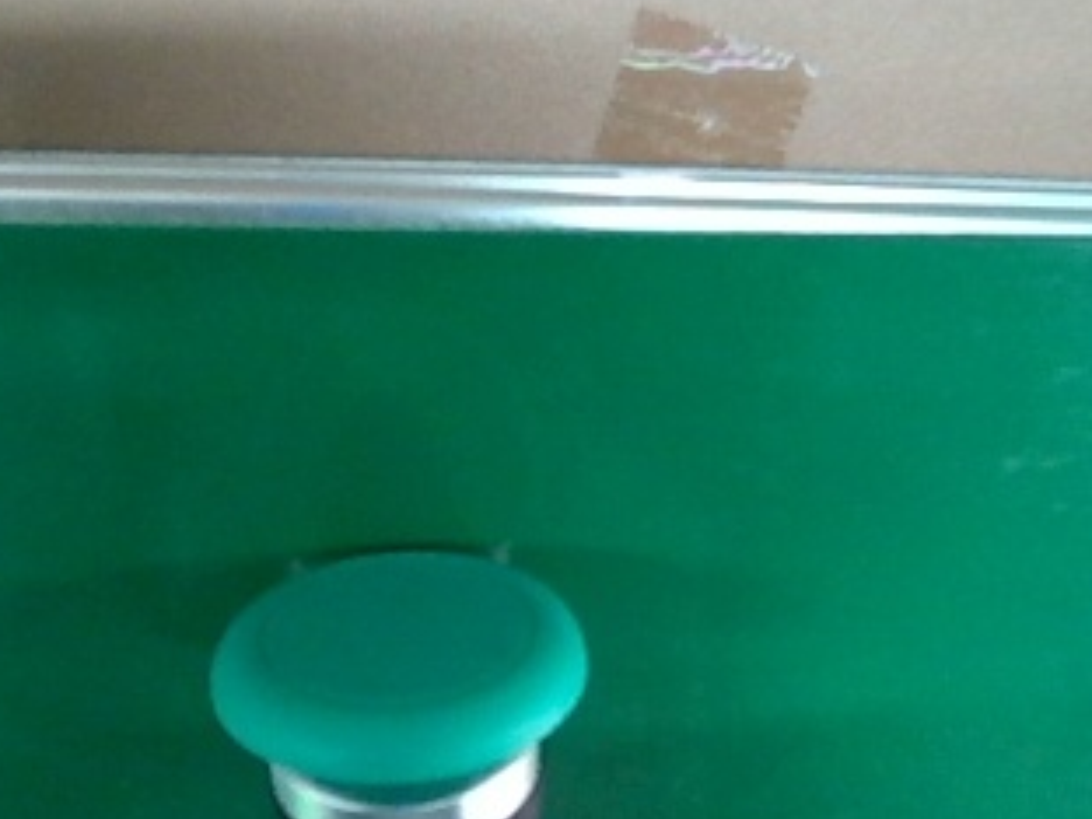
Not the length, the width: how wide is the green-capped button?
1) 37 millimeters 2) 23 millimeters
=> 1
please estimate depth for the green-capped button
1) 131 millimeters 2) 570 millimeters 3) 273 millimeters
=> 1
